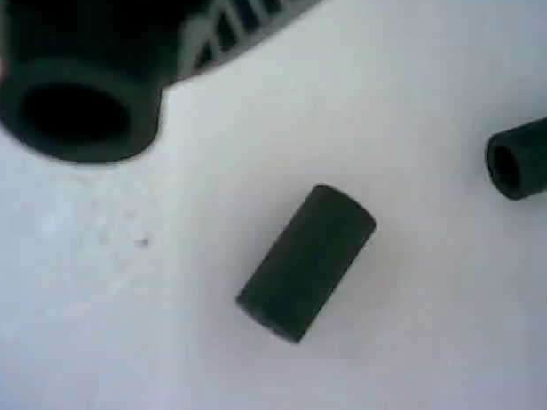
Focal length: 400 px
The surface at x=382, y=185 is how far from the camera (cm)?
21.8 centimeters

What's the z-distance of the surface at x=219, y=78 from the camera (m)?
0.226 meters

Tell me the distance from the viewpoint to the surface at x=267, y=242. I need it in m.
0.227 meters

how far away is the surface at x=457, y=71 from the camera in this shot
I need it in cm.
21.1 centimeters

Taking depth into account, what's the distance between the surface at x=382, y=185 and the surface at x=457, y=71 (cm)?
7.2 centimeters

